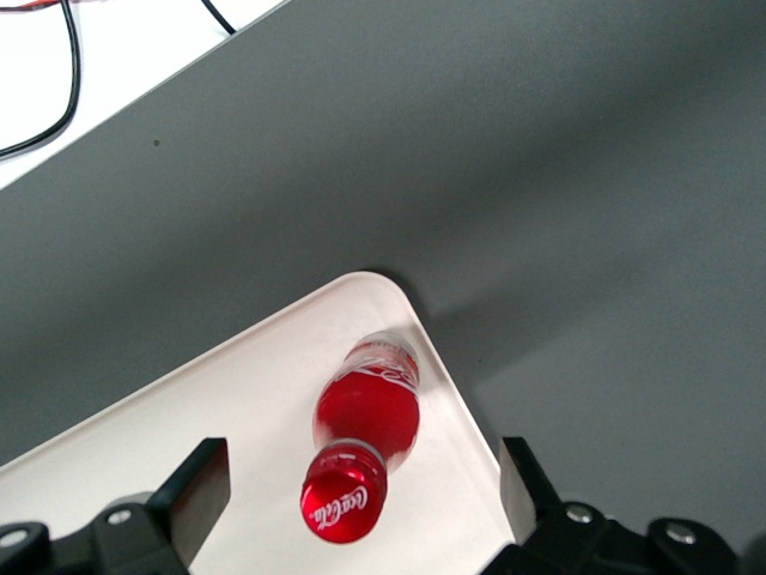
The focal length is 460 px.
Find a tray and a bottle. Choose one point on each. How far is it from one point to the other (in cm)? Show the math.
Tray: at (248, 392), depth ≈ 32.7 cm
Bottle: at (365, 413), depth ≈ 19.7 cm
Gap across the image ≈ 9.2 cm
Depth gap = 32.7 - 19.7 = 13.0 cm
Total distance = sqrt(gap across the image^2 + depth gap^2) = sqrt(9.2^2 + 13.0^2) = 15.9 cm
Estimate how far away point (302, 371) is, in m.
0.325
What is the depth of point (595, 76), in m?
0.309
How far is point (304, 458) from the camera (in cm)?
32.8
